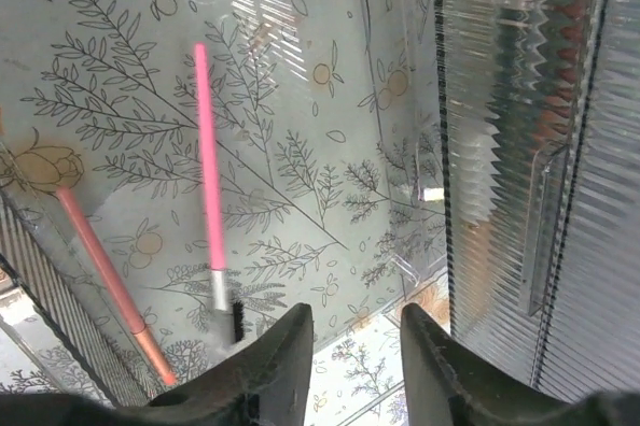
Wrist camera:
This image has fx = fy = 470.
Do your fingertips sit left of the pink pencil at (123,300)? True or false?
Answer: False.
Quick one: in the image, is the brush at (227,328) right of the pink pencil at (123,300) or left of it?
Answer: Right.
